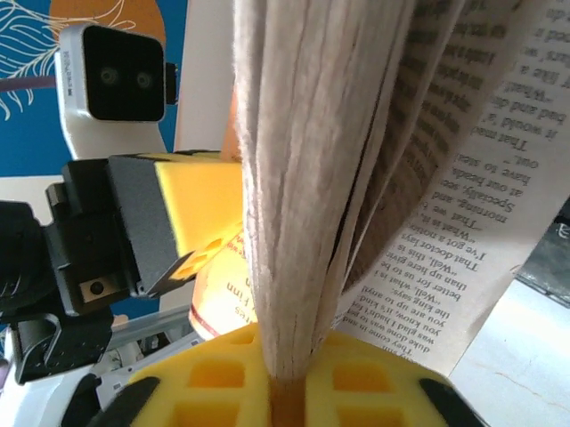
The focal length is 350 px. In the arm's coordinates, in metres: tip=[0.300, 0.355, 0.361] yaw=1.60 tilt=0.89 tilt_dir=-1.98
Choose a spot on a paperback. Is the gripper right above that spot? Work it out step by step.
Paperback: at (304, 178)
Where the gripper would land: (565, 220)
Offset right in the image ~ 0.028 m (measured in the arm's xy plane; from this camera angle, the point appears left of the landing spot)
Offset up in the image ~ 0.044 m
Image right, in the arm's axes = (cos(yaw), sin(yaw)) = (cos(1.60), sin(1.60)) = (-0.029, 1.000)
Image up, in the arm's axes = (-sin(yaw), cos(yaw)) = (-1.000, -0.029)
Move = offset right * image right + offset up * image up = 0.028 * (-0.029, 1.000) + 0.044 * (-1.000, -0.029) = (-0.045, 0.027) m
Target = tip + move = (0.300, 0.355) + (-0.045, 0.027) = (0.255, 0.382) m
Length of the move = sqrt((-0.045)**2 + 0.027**2) = 0.052 m
Lined up (within 0.02 m)? 0.052 >= 0.02, so no
